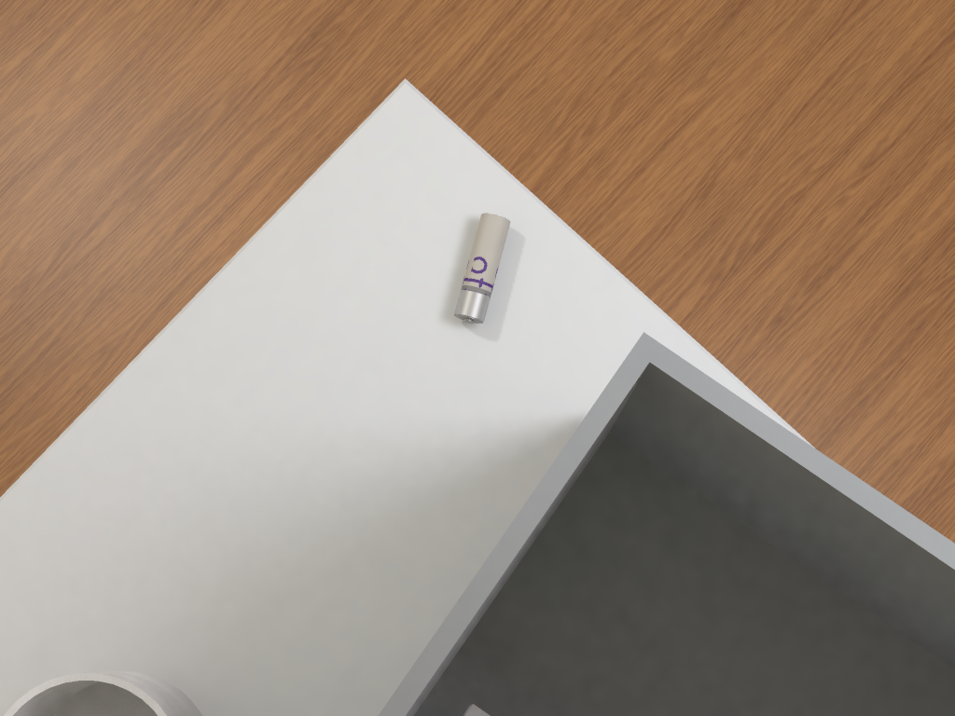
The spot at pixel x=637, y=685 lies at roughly 88.2 cm from the camera.
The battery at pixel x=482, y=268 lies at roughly 90.0 cm from the camera.
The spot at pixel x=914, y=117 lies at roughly 157.5 cm from the camera.
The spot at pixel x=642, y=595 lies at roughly 88.8 cm from the camera.
